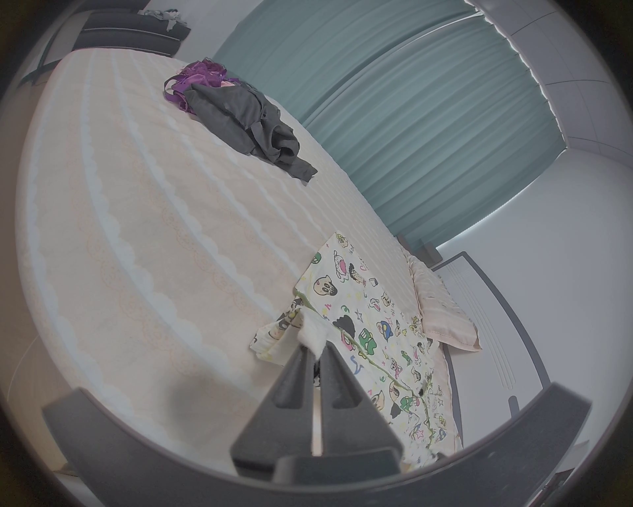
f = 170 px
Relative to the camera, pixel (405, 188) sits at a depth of 55.1 in.
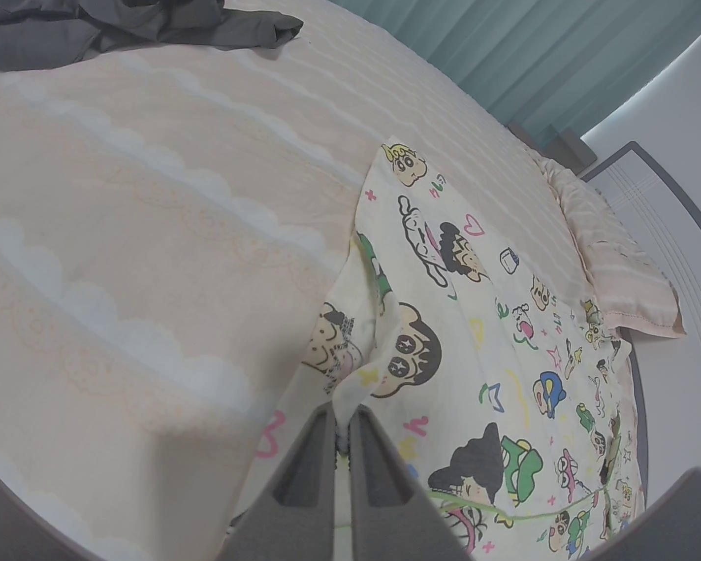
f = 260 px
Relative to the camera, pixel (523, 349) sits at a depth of 7.0 in.
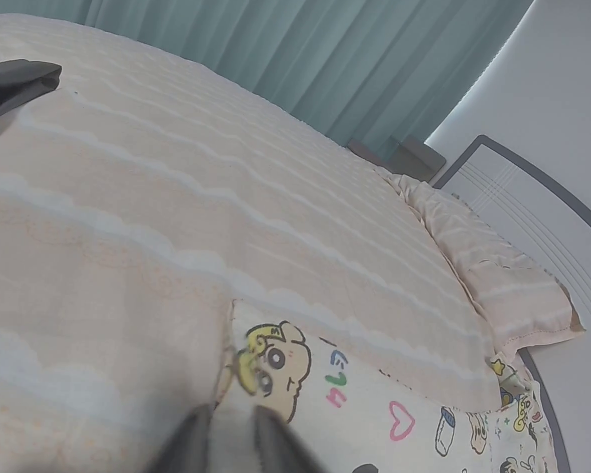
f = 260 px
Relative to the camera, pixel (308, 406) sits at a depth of 3.7 in.
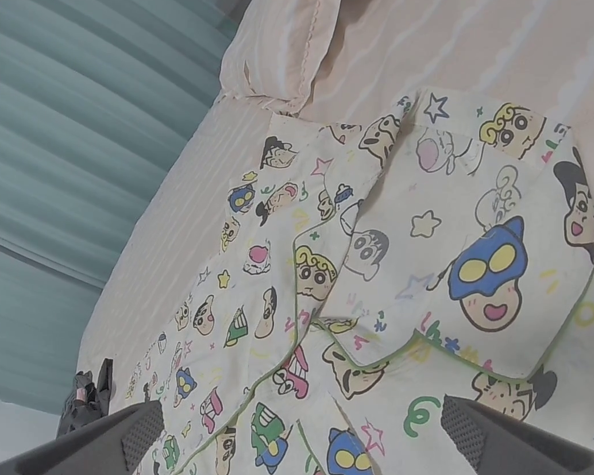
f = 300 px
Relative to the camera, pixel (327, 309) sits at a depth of 8.8 in.
